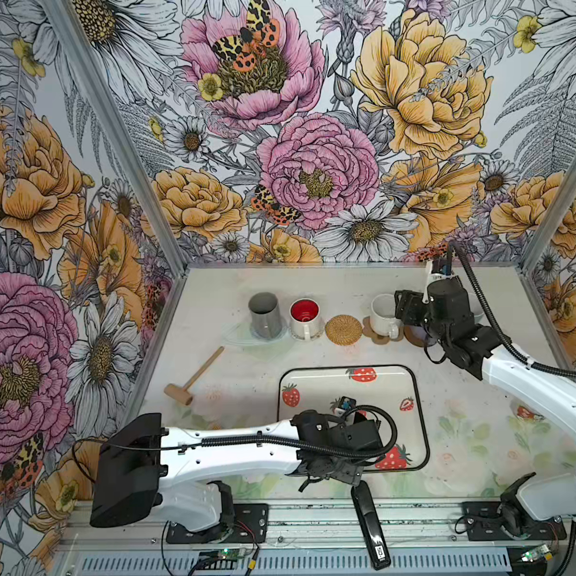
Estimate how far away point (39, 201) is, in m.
0.692
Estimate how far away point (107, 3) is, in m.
0.743
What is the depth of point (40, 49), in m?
0.698
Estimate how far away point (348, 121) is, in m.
0.927
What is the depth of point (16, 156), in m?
0.641
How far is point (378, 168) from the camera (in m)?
1.021
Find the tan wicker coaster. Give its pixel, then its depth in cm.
(344, 330), 107.1 cm
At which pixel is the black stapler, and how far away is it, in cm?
(376, 543), 69.5 cm
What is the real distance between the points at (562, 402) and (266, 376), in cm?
70.4
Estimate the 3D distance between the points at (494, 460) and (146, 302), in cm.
102.7
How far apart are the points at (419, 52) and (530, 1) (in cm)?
23.0
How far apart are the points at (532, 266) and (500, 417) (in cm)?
60.8
